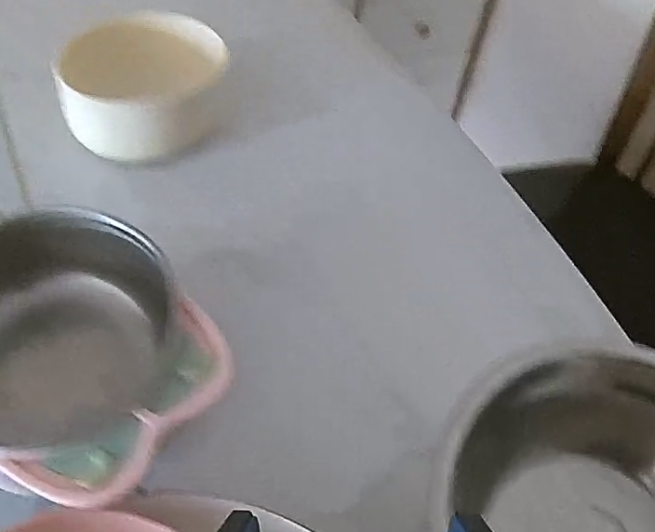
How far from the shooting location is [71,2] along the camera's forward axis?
57.7 cm

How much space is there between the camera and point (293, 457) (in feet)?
1.04

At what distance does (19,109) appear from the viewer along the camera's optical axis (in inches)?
18.38

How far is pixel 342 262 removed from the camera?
403mm

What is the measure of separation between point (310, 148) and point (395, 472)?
23.5cm

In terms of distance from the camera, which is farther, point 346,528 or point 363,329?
point 363,329

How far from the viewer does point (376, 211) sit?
1.427ft

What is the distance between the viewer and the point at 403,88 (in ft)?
1.74

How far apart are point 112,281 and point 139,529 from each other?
0.12 meters

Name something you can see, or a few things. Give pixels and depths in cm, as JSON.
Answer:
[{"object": "pink tray", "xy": [97, 463], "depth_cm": 23.6}, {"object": "small steel pot", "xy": [42, 337], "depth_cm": 31.0}]

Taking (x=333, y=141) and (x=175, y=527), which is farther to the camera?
(x=333, y=141)

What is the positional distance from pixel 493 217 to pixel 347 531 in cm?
23.6

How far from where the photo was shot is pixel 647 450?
324mm

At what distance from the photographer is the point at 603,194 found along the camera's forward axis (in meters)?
1.00

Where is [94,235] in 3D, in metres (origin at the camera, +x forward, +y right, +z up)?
(0.311, -0.108, 0.016)

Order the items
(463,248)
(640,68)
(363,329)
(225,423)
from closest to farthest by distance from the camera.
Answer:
(225,423) → (363,329) → (463,248) → (640,68)

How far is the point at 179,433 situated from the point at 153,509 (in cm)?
6.4

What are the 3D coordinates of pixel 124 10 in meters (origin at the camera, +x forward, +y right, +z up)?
(0.572, -0.179, 0.230)
